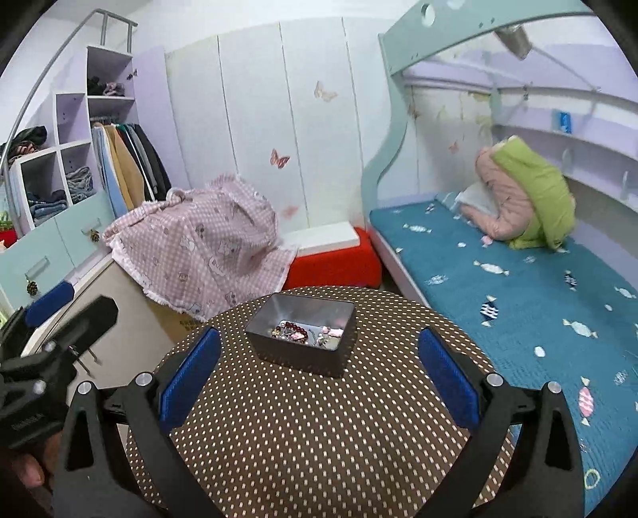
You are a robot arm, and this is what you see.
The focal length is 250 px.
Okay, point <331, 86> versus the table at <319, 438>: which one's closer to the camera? the table at <319, 438>
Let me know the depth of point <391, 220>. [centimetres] 143.3 cm
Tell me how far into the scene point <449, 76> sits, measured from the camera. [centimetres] 114.3 cm
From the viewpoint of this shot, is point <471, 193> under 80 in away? yes
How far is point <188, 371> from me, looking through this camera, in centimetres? 7.9 cm
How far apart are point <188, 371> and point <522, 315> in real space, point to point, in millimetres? 938 mm
